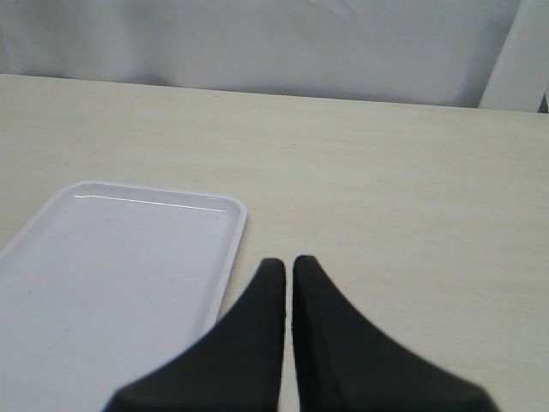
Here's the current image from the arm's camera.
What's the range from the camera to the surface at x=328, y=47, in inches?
24.7 inches
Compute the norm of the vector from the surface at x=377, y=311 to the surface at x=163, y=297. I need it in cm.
17.1 centimeters
